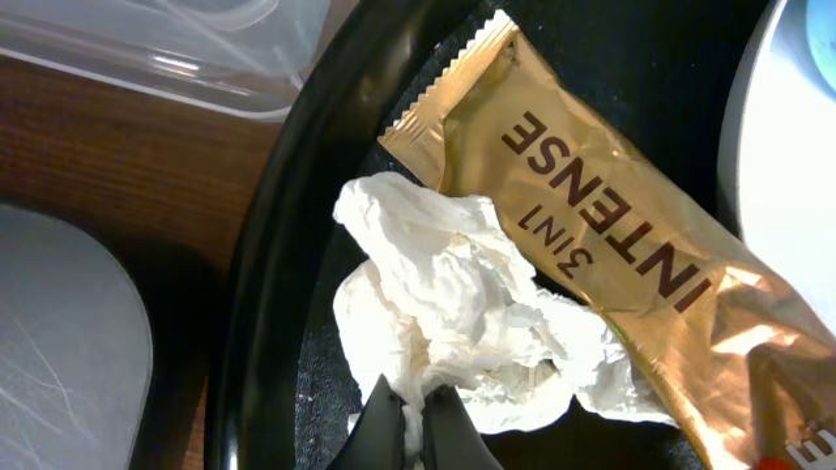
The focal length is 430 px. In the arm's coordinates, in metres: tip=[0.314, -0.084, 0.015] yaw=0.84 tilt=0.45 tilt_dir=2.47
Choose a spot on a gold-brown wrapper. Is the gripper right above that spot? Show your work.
Gold-brown wrapper: pixel (498, 137)
Going straight down, the gripper lands at: (417, 357)
Offset right in the picture ~ 0.018 m
Offset up in the picture ~ 0.056 m
Picture right, in the arm's axes = (cos(yaw), sin(yaw)) = (cos(0.84), sin(0.84)) = (0.667, 0.745)
Picture up, in the arm's axes = (-sin(yaw), cos(yaw)) = (-0.745, 0.667)
Move = offset right * picture right + offset up * picture up = 0.018 * (0.667, 0.745) + 0.056 * (-0.745, 0.667) = (-0.030, 0.051) m
Target = tip + move = (0.314, -0.084) + (-0.030, 0.051) = (0.284, -0.033) m
Length of the move = sqrt((-0.030)**2 + 0.051**2) = 0.059 m
Lined up (within 0.02 m)? 0.059 >= 0.02, so no
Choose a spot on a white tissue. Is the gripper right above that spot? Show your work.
White tissue: pixel (448, 319)
Going straight down, the gripper lands at: (417, 357)
Offset right in the picture ~ 0.006 m
Offset up in the picture ~ 0.017 m
Picture right, in the arm's axes = (cos(yaw), sin(yaw)) = (cos(0.84), sin(0.84)) = (0.667, 0.745)
Picture up, in the arm's axes = (-sin(yaw), cos(yaw)) = (-0.745, 0.667)
Move = offset right * picture right + offset up * picture up = 0.006 * (0.667, 0.745) + 0.017 * (-0.745, 0.667) = (-0.009, 0.016) m
Target = tip + move = (0.314, -0.084) + (-0.009, 0.016) = (0.305, -0.068) m
Length of the move = sqrt((-0.009)**2 + 0.016**2) = 0.018 m
Lined up (within 0.02 m)? 0.018 < 0.02, so yes
